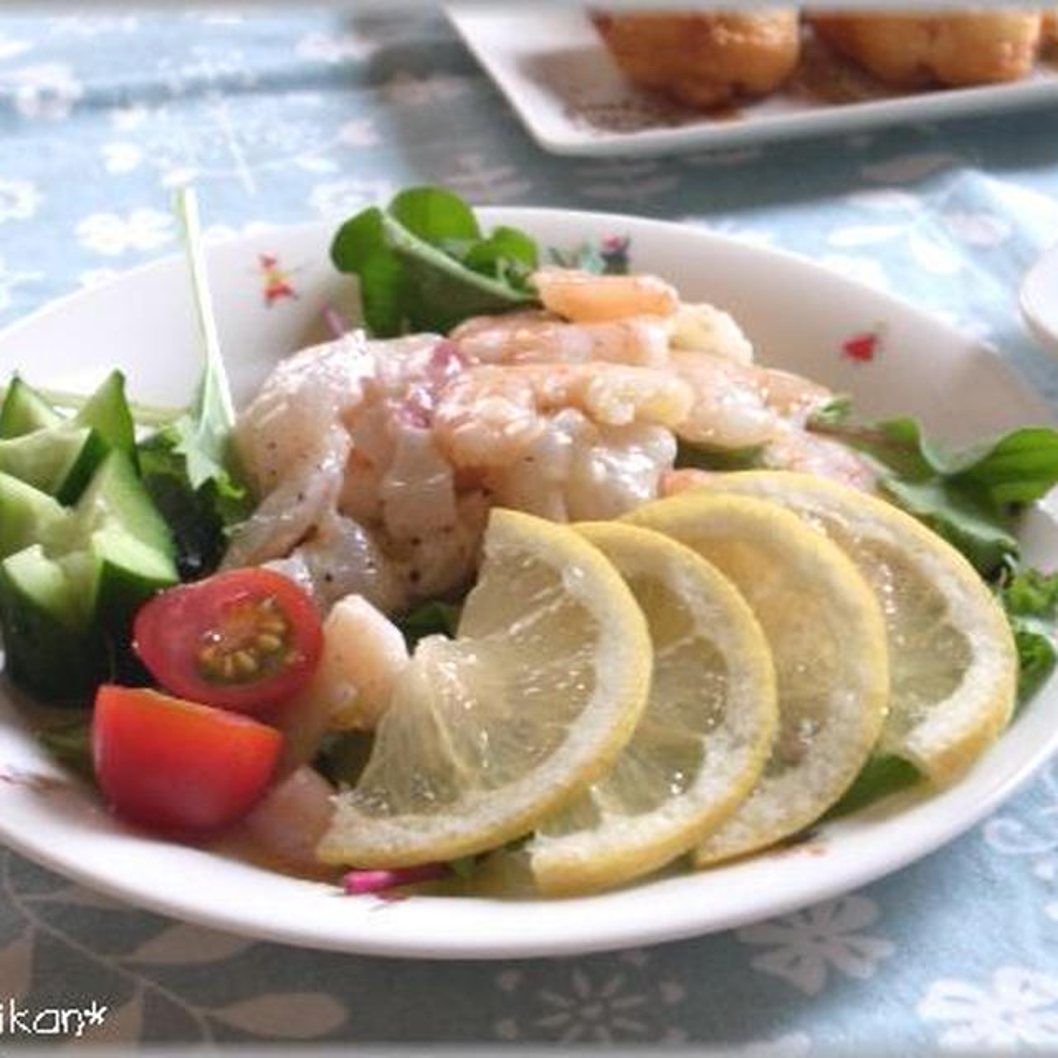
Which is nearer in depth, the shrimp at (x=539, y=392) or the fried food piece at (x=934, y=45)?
The shrimp.

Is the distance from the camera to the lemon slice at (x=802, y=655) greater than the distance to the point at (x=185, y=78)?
No.

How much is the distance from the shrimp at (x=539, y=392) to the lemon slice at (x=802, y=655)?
Around 7.2 centimeters.

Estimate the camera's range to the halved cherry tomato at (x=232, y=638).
Around 42.2 centimeters.

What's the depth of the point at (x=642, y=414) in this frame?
Around 46.2 centimeters.

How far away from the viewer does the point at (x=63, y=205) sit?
Around 61.1 centimeters.

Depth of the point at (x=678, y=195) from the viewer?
Around 61.8 centimeters.

